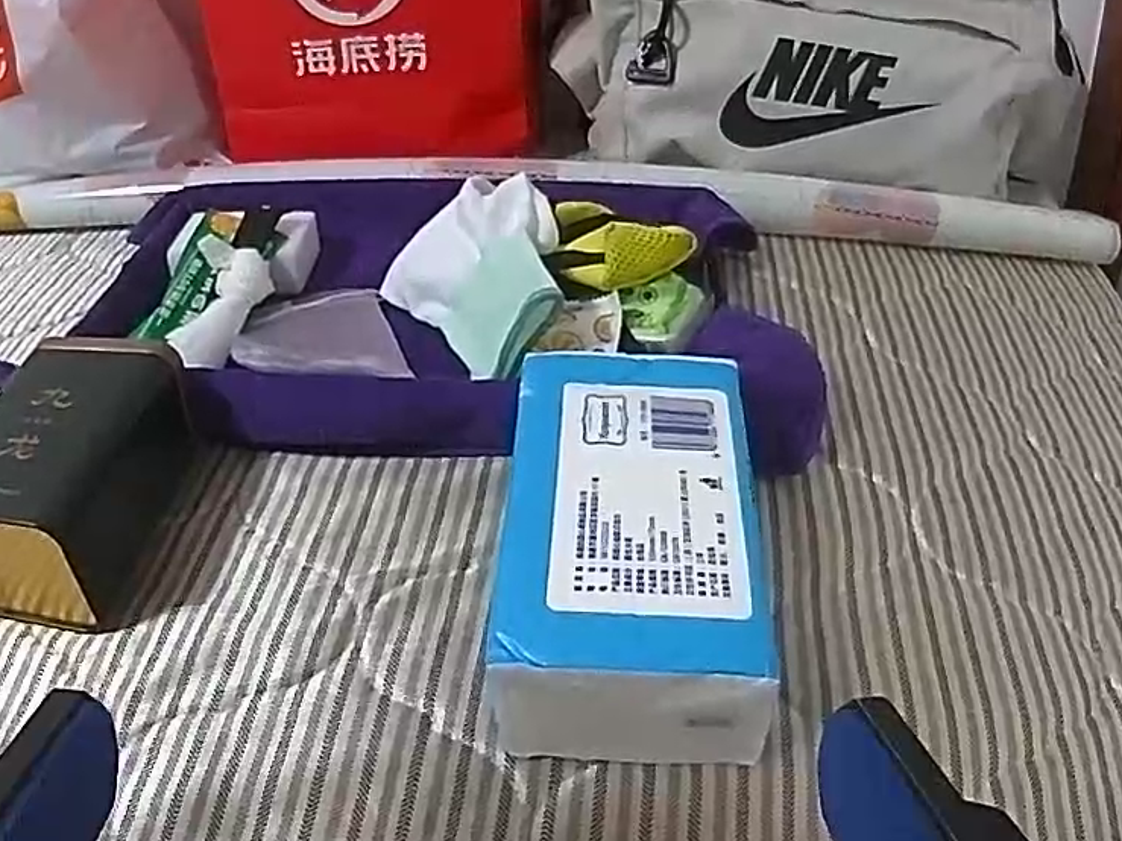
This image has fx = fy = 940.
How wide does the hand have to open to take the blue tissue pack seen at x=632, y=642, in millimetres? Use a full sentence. The physical width of the blue tissue pack seen at x=632, y=642 comes out to 87 mm.
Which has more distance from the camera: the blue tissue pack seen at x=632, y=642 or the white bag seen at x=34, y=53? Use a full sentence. In this photo, of the white bag seen at x=34, y=53 and the blue tissue pack seen at x=632, y=642, the more distant one is the white bag.
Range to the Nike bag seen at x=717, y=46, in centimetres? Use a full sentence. The range from the camera to the Nike bag seen at x=717, y=46 is 54.0 cm.
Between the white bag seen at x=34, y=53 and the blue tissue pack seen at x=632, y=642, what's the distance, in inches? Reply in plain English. Straight-line distance, the white bag seen at x=34, y=53 to the blue tissue pack seen at x=632, y=642: 21.6 in.
